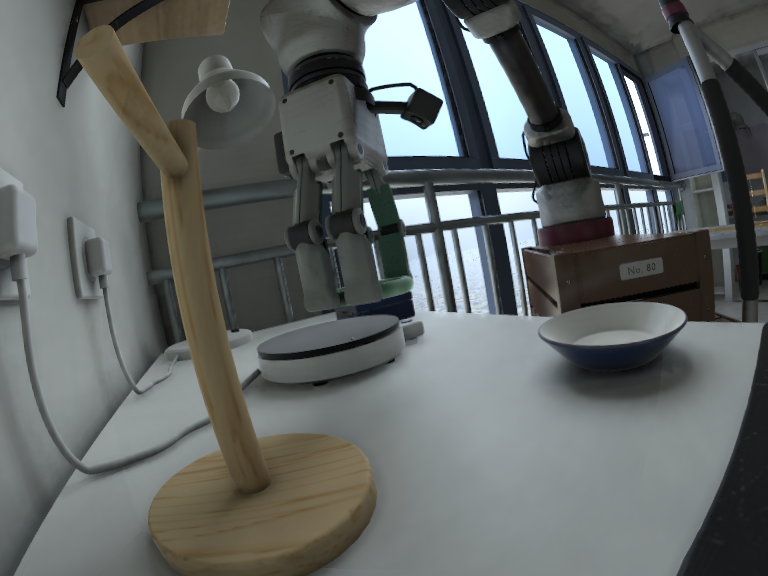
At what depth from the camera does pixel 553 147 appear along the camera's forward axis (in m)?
0.66

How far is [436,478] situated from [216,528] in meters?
0.09

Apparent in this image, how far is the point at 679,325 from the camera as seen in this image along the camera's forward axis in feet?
0.54

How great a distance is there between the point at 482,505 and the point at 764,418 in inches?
4.29

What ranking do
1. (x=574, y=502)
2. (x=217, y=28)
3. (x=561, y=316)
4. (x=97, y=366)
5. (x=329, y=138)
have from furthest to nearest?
(x=217, y=28) → (x=97, y=366) → (x=561, y=316) → (x=329, y=138) → (x=574, y=502)

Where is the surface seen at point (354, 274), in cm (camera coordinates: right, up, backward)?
(-1.8, 0.8, -21.5)

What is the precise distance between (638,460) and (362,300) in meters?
0.17

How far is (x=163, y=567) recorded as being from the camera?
85mm

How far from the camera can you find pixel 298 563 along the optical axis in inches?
3.38

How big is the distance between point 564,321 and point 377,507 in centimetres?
20.4

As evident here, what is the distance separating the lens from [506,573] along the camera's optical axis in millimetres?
75

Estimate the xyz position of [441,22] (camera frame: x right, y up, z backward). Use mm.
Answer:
(252, 1162, -1260)

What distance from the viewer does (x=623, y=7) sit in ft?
5.70

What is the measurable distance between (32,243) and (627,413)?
336mm

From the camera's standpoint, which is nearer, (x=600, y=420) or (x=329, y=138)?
(x=600, y=420)

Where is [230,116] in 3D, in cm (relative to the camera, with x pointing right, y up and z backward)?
(-23.6, 26.4, -47.5)

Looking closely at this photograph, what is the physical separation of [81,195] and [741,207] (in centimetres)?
90.7

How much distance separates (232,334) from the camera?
580 mm

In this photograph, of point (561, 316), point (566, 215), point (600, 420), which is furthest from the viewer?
point (566, 215)

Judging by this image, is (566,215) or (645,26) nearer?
(566,215)

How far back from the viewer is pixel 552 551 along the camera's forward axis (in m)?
0.08

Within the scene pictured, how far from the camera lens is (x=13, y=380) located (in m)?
0.13
